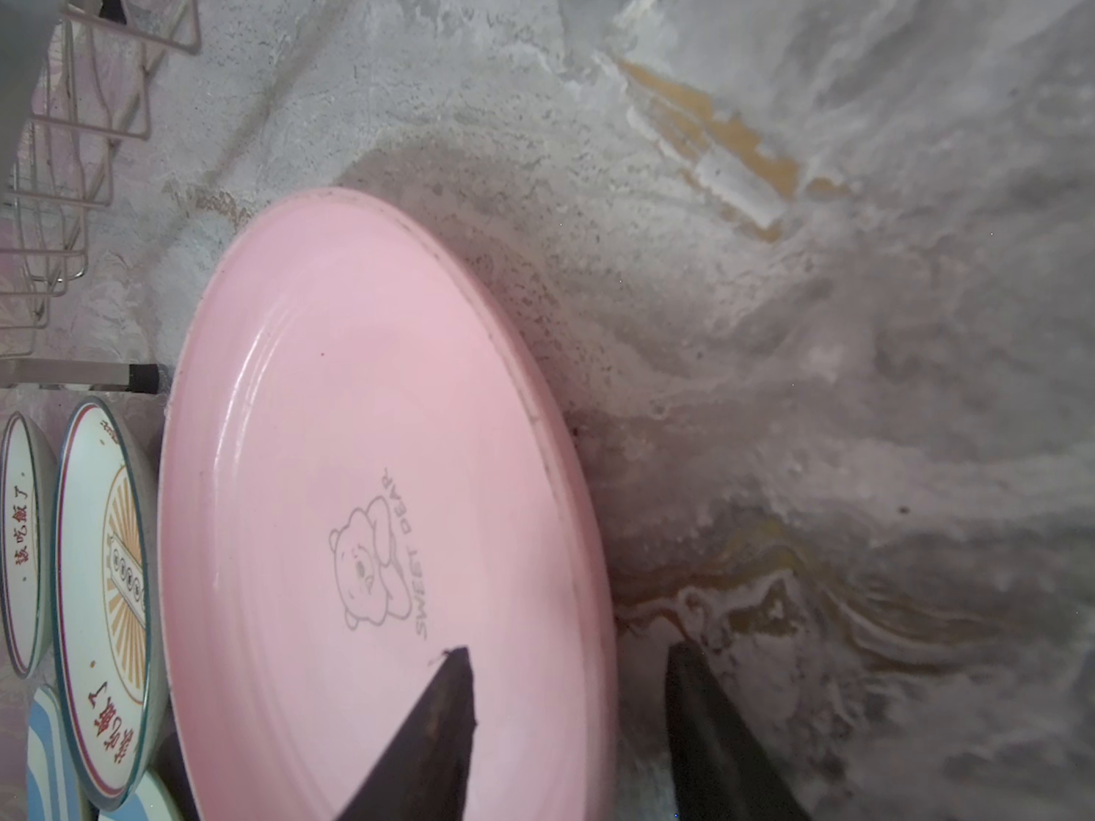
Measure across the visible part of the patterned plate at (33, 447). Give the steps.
Actual size ≈ 20.3 cm
Edge pixels: (22, 677), (26, 420)
Size in the image = √((26 - 22)² + (677 - 420)²) = 257 px
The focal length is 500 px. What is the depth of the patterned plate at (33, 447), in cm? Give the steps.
Depth = focal length · actual size / size in the image = 500 · 20.3 / 257 = 39.5 cm
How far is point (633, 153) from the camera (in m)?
0.105
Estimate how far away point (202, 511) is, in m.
0.192
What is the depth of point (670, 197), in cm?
10.0
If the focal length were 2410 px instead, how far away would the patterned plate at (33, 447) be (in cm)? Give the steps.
Depth = focal length · actual size / size in the image = 2410 · 20.3 / 257 = 190.4 cm
